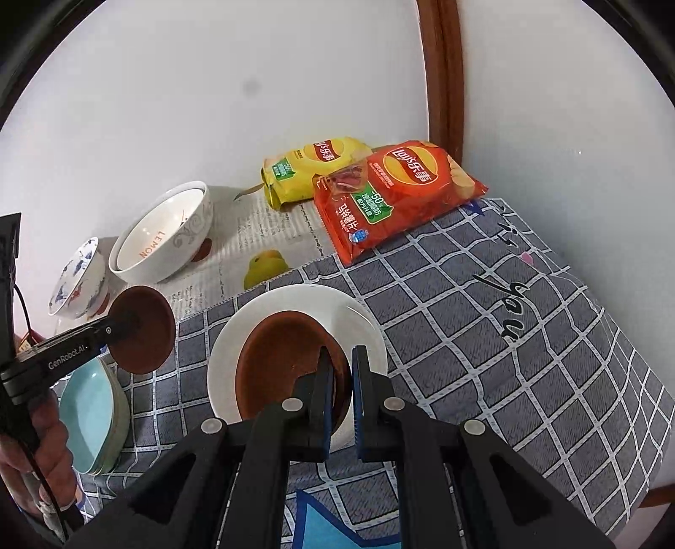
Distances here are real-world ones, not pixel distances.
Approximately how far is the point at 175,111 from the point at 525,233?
568 millimetres

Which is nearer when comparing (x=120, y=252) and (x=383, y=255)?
(x=383, y=255)

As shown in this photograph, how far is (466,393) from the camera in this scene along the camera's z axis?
0.538 feet

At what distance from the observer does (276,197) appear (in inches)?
12.98

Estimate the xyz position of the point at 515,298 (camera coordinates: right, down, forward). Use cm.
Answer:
(15.6, 0.9, 19.9)

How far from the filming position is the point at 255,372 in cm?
12.5

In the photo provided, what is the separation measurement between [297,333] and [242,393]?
42 mm

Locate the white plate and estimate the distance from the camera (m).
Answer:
(357,316), 0.174 m

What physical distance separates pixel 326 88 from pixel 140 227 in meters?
0.403

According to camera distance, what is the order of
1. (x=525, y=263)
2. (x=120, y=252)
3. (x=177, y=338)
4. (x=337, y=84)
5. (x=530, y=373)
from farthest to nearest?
(x=337, y=84) > (x=120, y=252) > (x=177, y=338) > (x=525, y=263) > (x=530, y=373)

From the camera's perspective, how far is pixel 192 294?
0.283 meters

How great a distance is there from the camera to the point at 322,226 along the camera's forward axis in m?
0.323

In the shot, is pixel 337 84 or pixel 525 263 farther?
pixel 337 84

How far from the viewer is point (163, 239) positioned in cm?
36.7

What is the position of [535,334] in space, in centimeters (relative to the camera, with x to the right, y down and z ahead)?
(16.6, 4.0, 17.6)

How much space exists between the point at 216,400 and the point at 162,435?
5.08 inches

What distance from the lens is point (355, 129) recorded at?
421 millimetres

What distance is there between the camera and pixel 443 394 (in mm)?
166
